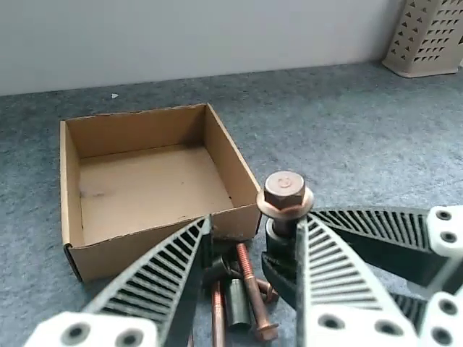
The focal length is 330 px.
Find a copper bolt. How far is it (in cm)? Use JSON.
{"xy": [268, 332], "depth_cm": 22.3}
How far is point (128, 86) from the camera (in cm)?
44.6
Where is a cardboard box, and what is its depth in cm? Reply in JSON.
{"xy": [143, 173], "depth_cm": 33.1}
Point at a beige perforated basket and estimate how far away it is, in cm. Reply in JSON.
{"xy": [427, 45], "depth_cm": 54.4}
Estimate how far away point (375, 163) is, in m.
0.377
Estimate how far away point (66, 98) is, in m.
0.412
